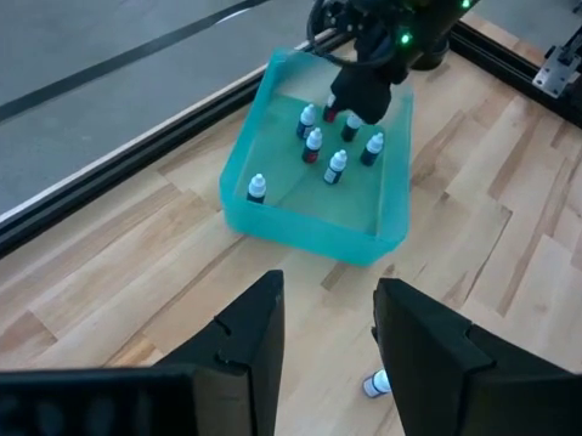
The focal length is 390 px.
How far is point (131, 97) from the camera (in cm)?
150.3
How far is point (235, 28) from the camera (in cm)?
180.2
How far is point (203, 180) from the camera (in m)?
0.40
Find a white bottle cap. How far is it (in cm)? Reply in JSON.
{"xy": [374, 145], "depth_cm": 43.4}
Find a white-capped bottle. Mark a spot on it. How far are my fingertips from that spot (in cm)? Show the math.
Where the fingertips would meet: pixel (335, 290), depth: about 11.0 cm
White-capped bottle: pixel (337, 166), depth: about 41.1 cm
Forward = object depth - fingertip depth = 41.1 - 11.0 = 30.1 cm
Right of the fingertips: about 3.0 cm
Down from the fingertips: about -7.6 cm
Distance = sqrt(forward^2 + right^2 + down^2) = sqrt(30.1^2 + 3.0^2 + (-7.6)^2) = 31.2 cm
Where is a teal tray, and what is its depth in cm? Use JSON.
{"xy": [339, 227], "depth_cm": 34.6}
